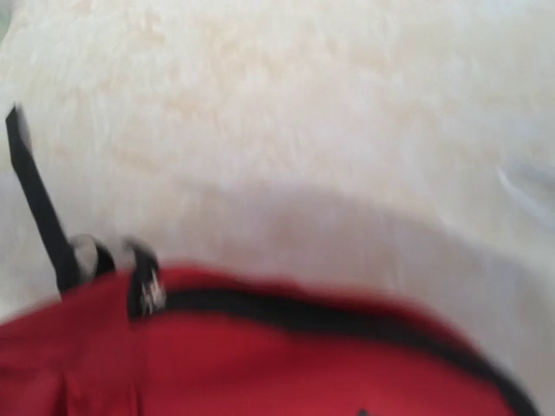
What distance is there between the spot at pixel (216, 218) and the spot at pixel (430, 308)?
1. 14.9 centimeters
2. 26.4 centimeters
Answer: 1
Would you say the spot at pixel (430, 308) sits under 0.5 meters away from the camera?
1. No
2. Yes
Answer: 2
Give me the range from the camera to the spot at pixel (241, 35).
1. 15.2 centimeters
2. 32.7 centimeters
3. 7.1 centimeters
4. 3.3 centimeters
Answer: 2
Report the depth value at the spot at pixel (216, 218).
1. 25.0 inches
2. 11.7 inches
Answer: 2
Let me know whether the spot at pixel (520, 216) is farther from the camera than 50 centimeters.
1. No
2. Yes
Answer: 1
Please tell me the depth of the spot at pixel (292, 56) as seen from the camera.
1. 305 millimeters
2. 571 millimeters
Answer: 1
